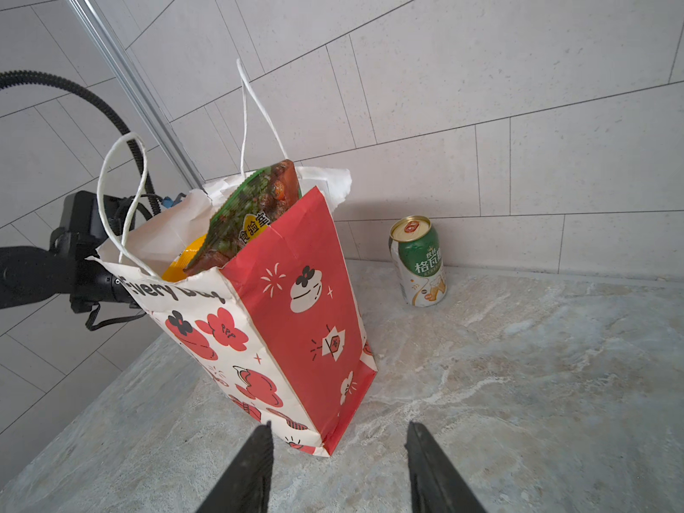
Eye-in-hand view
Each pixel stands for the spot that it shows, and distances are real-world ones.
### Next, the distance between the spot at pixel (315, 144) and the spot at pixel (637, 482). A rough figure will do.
about 52 centimeters

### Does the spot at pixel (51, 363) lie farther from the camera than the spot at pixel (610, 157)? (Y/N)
Y

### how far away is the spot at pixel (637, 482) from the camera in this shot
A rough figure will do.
about 22 centimeters

